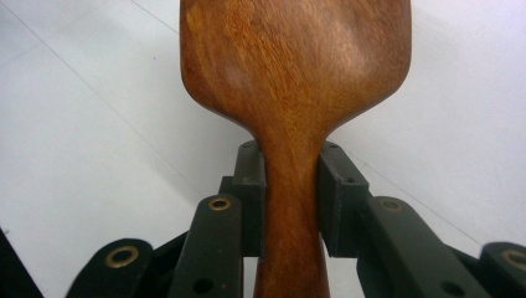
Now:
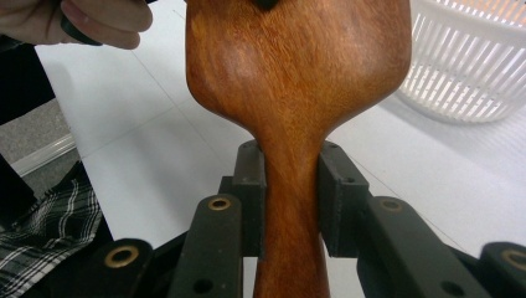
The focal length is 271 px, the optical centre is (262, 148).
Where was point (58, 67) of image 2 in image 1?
out of view
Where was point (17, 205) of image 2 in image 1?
out of view
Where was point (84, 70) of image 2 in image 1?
out of view
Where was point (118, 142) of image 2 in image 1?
out of view
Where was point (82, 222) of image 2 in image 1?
out of view
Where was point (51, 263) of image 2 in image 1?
out of view
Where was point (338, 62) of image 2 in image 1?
moved
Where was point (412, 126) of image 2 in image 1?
hidden
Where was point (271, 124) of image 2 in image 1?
moved
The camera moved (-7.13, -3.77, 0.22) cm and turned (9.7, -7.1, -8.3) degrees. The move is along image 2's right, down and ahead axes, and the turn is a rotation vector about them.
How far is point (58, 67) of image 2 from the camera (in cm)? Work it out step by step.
Match in image 1: out of view, so can't triangulate
Estimated depth ≈ 35.8 cm
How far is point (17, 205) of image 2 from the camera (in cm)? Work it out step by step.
Match in image 1: out of view, so can't triangulate
Estimated depth ≈ 32.1 cm
